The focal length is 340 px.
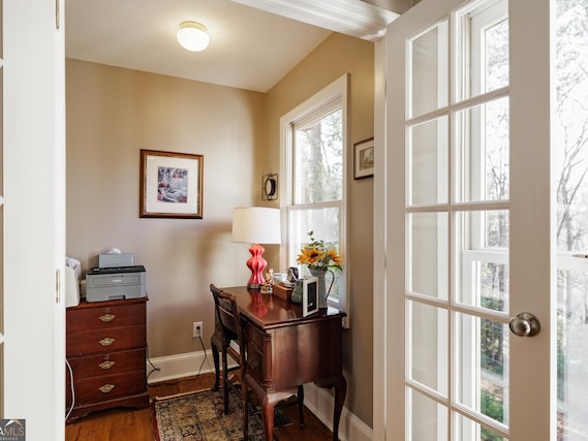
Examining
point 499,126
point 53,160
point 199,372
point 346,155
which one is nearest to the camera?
point 53,160

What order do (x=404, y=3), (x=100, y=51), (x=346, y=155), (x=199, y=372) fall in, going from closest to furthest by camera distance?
(x=404, y=3) → (x=346, y=155) → (x=100, y=51) → (x=199, y=372)

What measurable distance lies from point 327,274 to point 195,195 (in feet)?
4.85

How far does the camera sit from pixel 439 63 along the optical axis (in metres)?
1.34

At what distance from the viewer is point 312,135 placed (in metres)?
2.67

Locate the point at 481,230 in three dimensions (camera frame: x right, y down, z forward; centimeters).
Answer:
(67, 4, 124)

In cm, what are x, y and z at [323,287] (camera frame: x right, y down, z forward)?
(18, 41, 207)

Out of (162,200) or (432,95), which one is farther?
(162,200)

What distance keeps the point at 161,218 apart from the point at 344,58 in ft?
6.32

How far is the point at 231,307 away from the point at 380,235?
0.99 meters

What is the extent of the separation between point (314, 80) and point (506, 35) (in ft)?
4.95

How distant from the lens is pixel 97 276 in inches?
92.6

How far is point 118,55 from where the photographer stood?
2585 mm

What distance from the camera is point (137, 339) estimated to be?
243 centimetres

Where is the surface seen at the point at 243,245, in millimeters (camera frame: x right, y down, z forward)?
(-485, 237, 3257)

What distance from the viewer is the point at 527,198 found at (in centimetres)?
102

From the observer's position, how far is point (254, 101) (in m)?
3.30

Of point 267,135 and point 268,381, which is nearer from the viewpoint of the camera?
point 268,381

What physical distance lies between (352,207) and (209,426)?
1663 mm

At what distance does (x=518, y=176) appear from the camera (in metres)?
1.04

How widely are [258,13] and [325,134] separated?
0.88 m

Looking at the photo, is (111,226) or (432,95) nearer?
(432,95)

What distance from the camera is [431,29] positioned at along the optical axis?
53.1 inches
